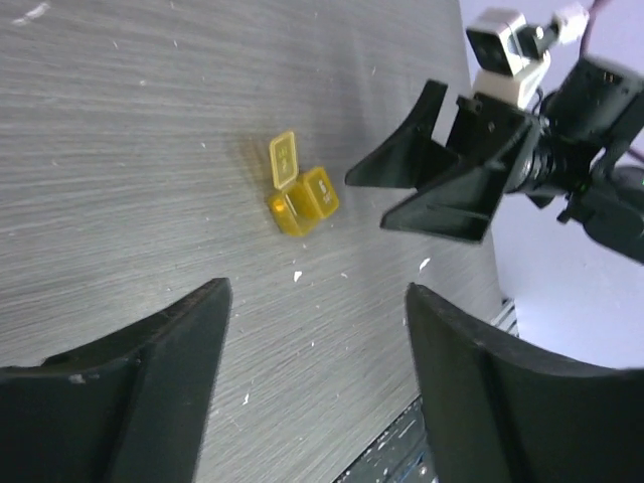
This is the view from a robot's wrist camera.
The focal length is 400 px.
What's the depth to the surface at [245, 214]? approx. 30.4 cm
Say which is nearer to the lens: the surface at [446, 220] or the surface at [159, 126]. the surface at [159, 126]
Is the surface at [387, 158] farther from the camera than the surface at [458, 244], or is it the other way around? the surface at [458, 244]
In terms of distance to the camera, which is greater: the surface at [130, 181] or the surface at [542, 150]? the surface at [542, 150]
